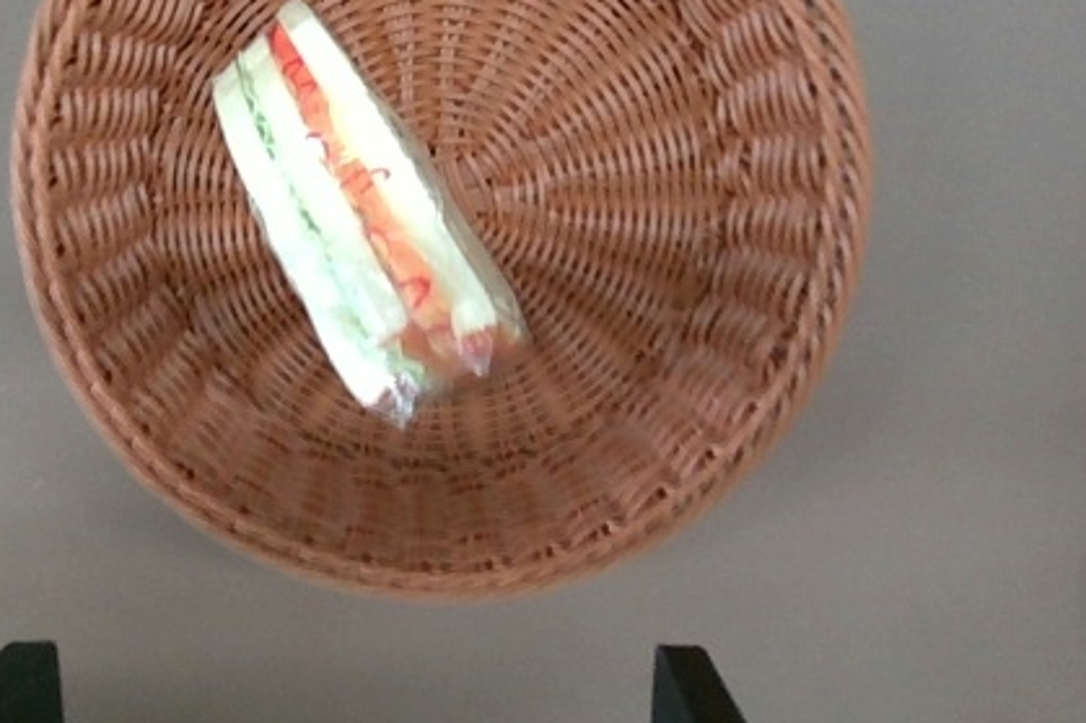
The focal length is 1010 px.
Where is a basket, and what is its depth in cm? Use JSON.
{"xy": [693, 16], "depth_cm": 36.4}
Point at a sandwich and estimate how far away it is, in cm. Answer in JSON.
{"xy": [358, 244], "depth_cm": 30.4}
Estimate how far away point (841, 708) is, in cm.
45.2
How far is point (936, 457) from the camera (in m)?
0.422
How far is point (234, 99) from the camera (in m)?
0.348
